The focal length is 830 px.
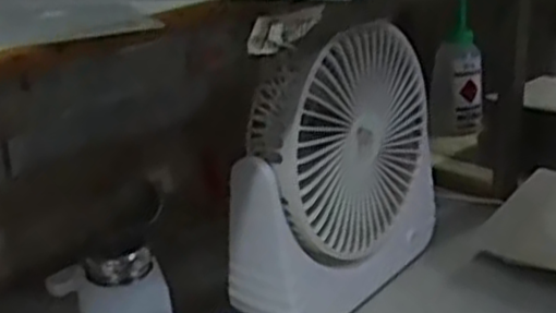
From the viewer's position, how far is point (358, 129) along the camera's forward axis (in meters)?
0.569

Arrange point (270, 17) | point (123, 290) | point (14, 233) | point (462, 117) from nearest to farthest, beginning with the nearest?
point (270, 17) → point (123, 290) → point (14, 233) → point (462, 117)

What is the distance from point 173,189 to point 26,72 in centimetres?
47.1

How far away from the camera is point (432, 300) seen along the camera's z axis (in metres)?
0.616

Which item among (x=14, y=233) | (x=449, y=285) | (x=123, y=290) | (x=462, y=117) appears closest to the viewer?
(x=123, y=290)

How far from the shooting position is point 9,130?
339 mm

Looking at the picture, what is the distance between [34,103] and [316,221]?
0.803ft

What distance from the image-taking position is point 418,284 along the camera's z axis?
634 mm

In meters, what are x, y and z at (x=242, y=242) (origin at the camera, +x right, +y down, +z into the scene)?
(-0.023, 0.056, 0.543)

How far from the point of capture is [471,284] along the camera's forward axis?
2.053 feet

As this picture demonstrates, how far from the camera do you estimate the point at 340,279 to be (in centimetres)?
57.2

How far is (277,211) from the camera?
52.2 cm

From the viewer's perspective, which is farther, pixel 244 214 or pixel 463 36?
pixel 463 36

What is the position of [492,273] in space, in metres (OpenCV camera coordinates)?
(0.165, 0.090, 0.626)

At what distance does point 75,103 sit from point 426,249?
38.1 centimetres

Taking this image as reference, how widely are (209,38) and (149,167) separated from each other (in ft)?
1.330

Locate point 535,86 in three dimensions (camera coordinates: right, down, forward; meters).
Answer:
(0.292, -0.079, 0.925)

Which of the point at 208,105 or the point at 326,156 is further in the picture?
the point at 208,105

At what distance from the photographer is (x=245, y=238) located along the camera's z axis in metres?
0.539

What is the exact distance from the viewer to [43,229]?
0.718 m

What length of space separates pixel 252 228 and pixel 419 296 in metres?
0.160

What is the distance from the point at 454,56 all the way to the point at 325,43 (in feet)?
1.545
